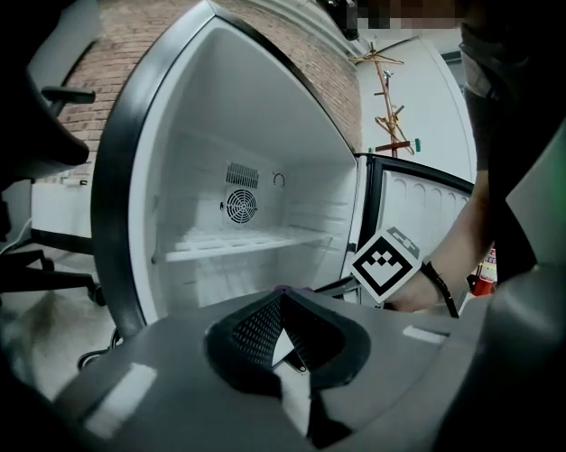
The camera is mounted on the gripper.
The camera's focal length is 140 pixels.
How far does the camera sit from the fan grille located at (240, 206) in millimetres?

~312 mm

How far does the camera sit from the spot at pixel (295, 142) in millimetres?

~259 mm

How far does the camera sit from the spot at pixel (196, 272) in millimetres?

~270 mm

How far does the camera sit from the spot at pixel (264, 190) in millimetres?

~373 mm

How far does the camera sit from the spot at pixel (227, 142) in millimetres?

~263 mm

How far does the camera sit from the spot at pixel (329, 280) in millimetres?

~361 mm

